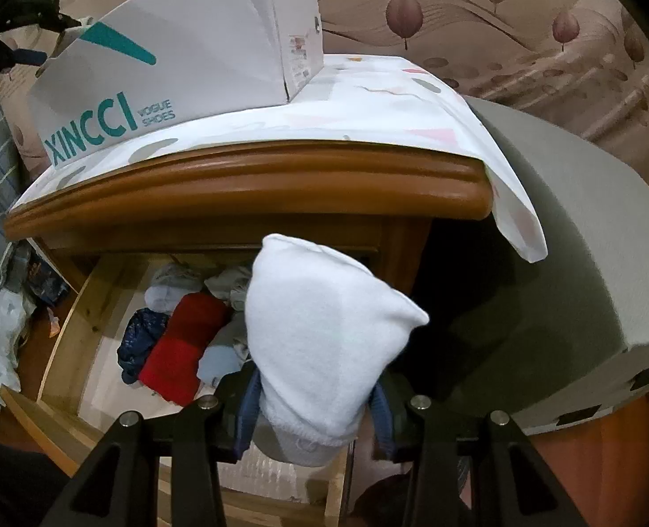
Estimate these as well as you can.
> Give the depth of the spot at pixel x=352, y=415 relative to the camera.
About 8.6 centimeters.
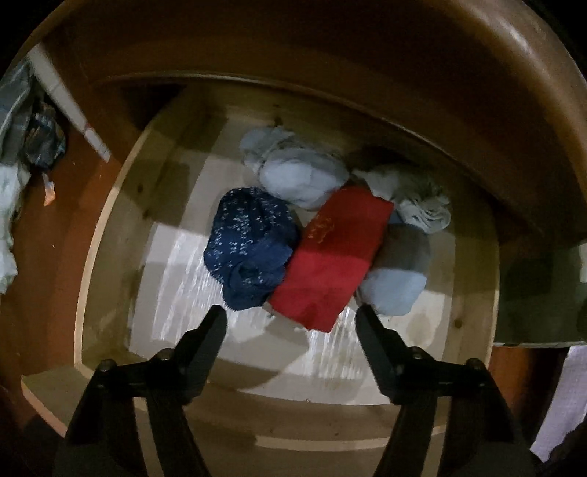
> Give the depth of the spot at pixel x=136, y=132 relative to the camera.
About 13.6 centimeters.
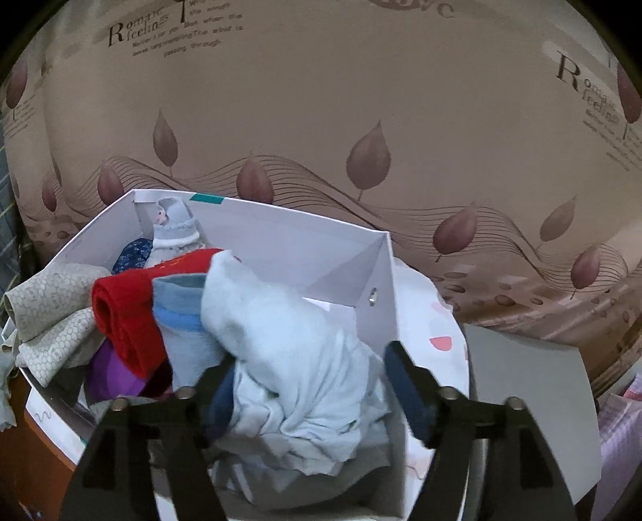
> Give the depth of the spot at pixel x=323, y=71 relative to the camera.
About 19.1 centimeters.
